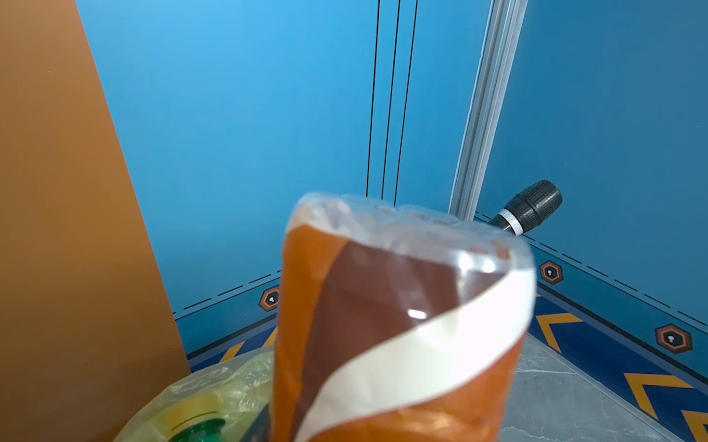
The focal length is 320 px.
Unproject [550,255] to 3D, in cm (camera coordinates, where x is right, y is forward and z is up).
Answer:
(38.7, 61.6, -6.4)

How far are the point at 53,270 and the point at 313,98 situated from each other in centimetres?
33.1

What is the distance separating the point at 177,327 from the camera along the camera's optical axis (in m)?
0.444

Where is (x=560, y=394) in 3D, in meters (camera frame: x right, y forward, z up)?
(0.345, 0.512, -0.270)

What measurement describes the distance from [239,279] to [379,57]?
36.2cm

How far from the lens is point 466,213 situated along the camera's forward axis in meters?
0.734

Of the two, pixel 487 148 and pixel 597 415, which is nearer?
pixel 597 415

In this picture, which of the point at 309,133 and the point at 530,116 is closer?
the point at 309,133

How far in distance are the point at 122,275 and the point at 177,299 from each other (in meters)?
0.073

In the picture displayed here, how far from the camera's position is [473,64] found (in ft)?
1.967

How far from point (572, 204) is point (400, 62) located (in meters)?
0.384

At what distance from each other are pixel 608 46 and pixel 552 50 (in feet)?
0.269

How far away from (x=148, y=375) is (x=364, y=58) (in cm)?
49.7

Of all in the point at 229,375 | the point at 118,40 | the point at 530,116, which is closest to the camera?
the point at 229,375

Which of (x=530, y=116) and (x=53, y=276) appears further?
(x=530, y=116)

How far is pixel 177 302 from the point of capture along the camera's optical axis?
43.0cm

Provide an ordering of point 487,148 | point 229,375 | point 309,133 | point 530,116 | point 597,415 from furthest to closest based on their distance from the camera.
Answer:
1. point 487,148
2. point 530,116
3. point 597,415
4. point 309,133
5. point 229,375

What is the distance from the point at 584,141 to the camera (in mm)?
534

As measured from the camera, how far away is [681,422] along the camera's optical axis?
497mm

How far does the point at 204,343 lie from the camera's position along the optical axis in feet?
1.573

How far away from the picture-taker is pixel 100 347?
38.9cm

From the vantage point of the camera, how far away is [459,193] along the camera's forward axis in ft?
2.365

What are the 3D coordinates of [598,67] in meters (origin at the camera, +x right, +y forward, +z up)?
(0.383, 0.497, 0.223)
